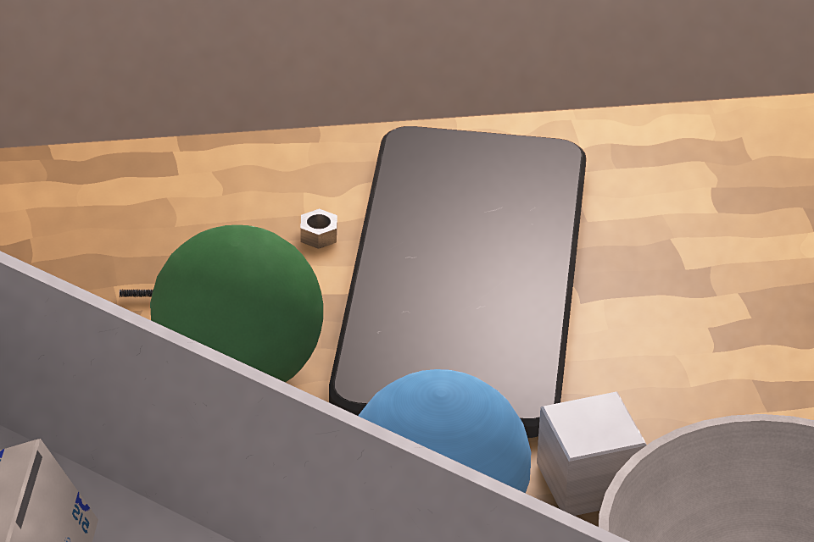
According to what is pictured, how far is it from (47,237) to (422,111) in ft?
1.423

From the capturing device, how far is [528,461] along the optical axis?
0.765 metres

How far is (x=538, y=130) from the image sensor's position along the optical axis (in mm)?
955

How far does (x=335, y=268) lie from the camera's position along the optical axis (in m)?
0.889

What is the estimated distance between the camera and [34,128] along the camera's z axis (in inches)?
50.29

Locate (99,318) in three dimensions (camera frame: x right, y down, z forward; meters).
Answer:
(-0.092, 0.014, 0.757)

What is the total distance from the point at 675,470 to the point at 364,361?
11.8 cm

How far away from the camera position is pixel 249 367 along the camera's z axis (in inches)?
28.94

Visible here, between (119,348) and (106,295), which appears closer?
(119,348)

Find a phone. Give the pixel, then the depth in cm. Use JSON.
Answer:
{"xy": [465, 266], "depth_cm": 87.8}

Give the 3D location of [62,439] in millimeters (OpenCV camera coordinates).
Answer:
(-110, 54, 803)

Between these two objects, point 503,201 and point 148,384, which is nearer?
point 148,384

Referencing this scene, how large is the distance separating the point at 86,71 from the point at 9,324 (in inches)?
19.29

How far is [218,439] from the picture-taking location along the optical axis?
0.756 meters

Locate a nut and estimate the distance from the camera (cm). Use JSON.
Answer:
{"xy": [320, 223], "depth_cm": 90.4}

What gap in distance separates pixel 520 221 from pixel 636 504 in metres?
0.159

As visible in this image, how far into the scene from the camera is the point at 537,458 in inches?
31.96

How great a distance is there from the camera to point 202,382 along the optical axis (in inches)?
29.35

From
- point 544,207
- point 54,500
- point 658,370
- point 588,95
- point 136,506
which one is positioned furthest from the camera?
point 588,95
